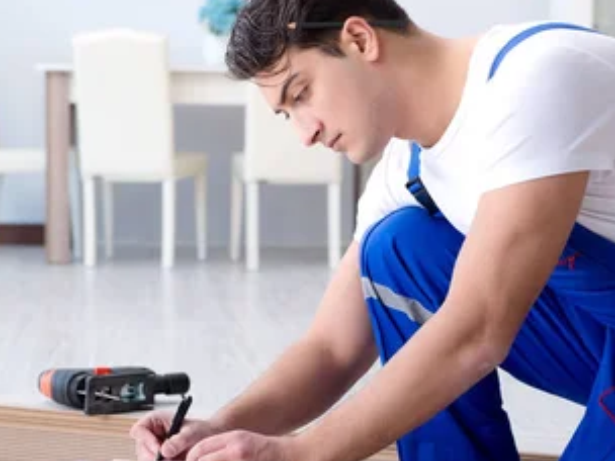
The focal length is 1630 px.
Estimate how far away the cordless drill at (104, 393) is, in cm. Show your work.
Edge pixels: (40, 392), (189, 388)
Physical size: about 22.1 cm
Size in pixels = sqrt((189 - 40)^2 + (392 - 388)^2) = 149 px
Depth = focal length * physical size / size in pixels = 1630 * 22.1 / 149 = 241.8 cm
